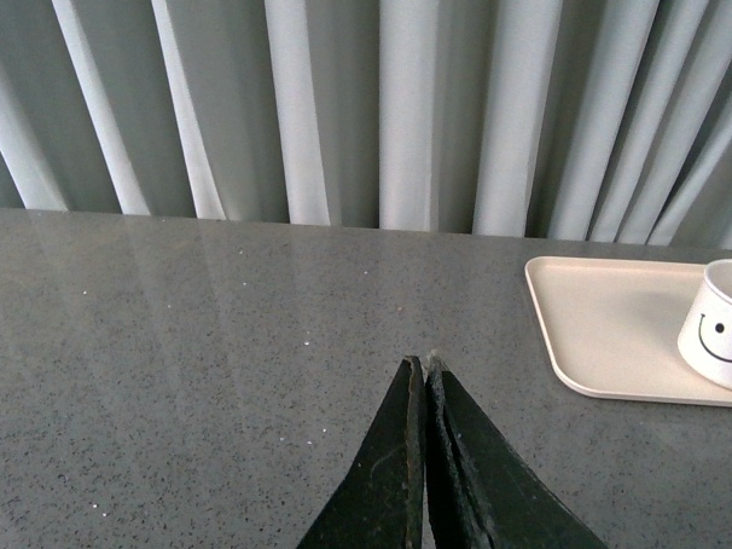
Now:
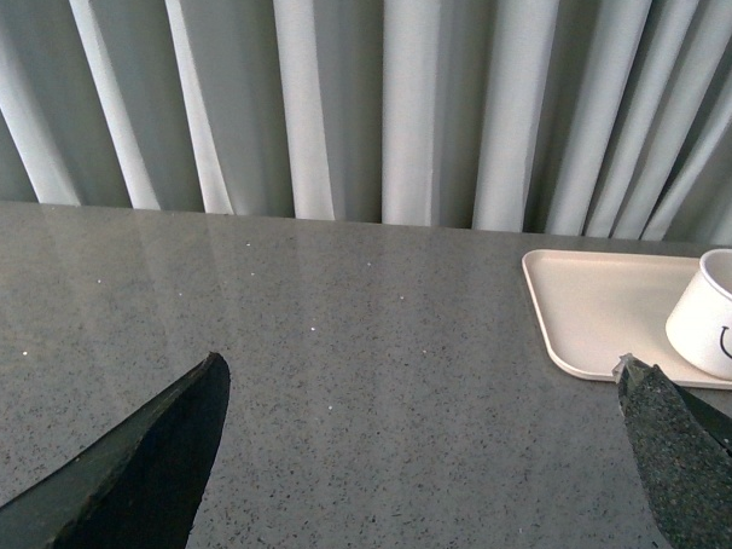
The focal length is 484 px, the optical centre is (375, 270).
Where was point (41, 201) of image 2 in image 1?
[27, 206]
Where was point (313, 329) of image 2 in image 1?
[307, 343]
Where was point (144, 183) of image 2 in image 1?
[133, 188]
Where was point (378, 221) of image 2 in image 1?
[376, 227]
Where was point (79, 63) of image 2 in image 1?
[63, 64]
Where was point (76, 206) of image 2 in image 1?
[63, 211]
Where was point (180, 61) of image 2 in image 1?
[167, 62]
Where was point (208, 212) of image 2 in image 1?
[199, 217]
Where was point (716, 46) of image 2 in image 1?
[728, 44]
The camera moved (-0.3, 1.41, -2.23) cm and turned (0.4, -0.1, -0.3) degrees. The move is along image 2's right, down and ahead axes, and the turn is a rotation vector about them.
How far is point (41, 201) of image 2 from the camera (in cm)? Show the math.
Match in image 1: (27, 206)
Lens distortion: small
With the camera's turn undone = (27, 206) rotated by (-0.4, 0.1, 0.3) degrees = (29, 208)
Shift in x = 29 − 41 = -12 px
Pixels from centre = 29 − 375 = -346 px
Depth = (focal length × move right − pixels from centre × move ahead) / shift = (484 × (-0.3) − (-346) × (-2.23)) / (-12) = (-145.2 − 771.58) / (-12) = -916.78 / (-12) = 76.4 cm
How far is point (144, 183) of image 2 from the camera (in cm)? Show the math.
Match in image 1: (133, 188)
Lens distortion: small
With the camera's turn undone = (133, 188) rotated by (-0.4, 0.1, 0.3) degrees = (135, 190)
Shift in x = 135 − 144 = -9 px, too small to triangulate
Depth by eye ≈ 69.8 cm
